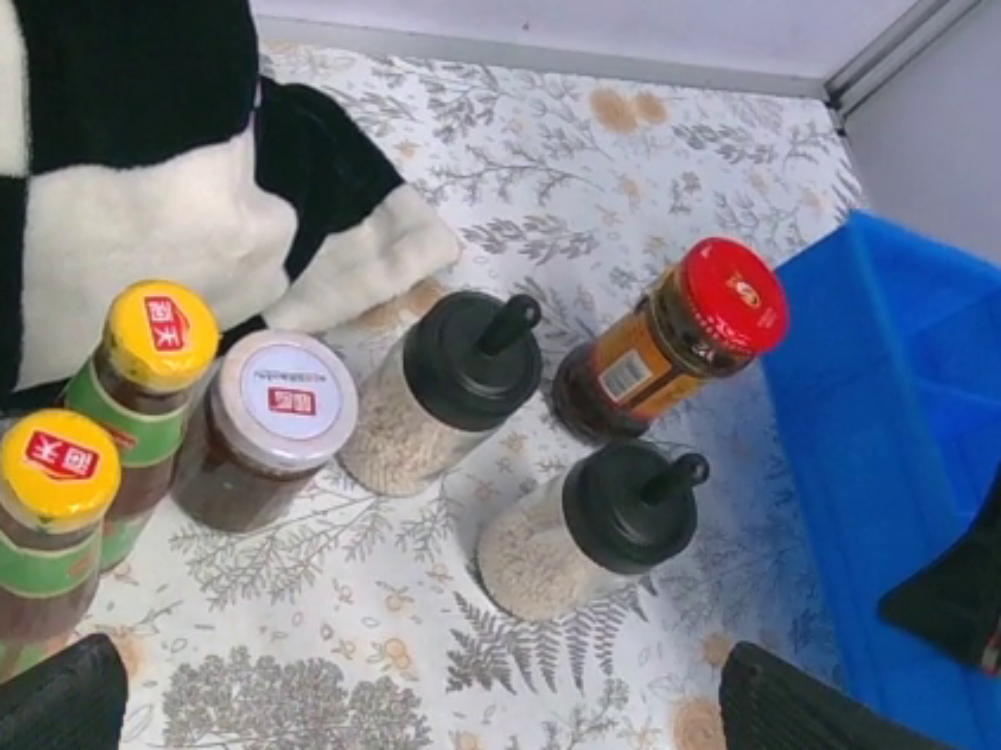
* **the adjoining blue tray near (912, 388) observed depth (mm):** 551
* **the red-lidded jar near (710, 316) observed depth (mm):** 504
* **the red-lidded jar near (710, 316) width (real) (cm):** 5.4
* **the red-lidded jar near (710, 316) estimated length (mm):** 142
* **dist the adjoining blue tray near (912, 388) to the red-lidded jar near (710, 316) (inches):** 5.3
